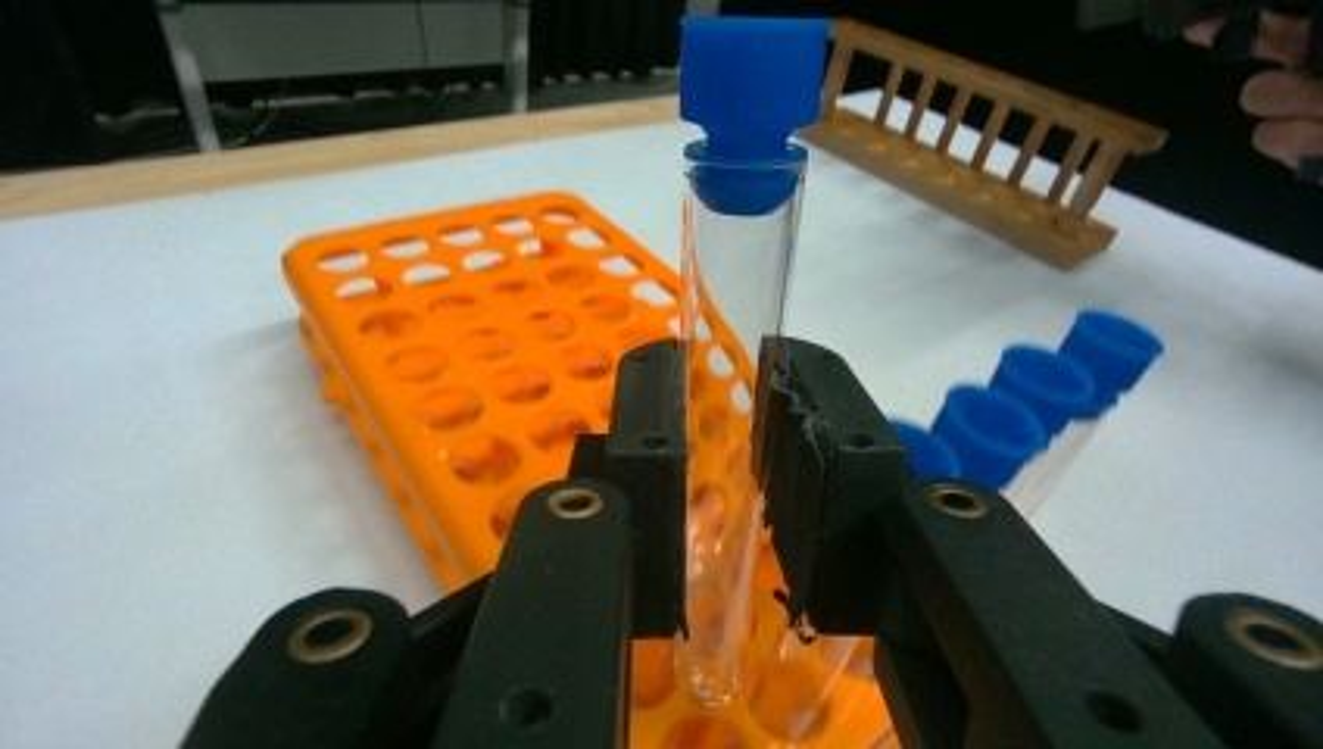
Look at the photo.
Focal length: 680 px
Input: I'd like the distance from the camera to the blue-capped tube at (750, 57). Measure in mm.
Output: 67 millimetres
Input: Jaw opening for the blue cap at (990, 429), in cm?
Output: 1.6 centimetres
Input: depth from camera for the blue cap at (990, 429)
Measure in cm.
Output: 11.2 centimetres
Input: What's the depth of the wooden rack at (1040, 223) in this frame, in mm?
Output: 444 millimetres
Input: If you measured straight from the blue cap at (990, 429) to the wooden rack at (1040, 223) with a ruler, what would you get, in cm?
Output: 40.0 centimetres
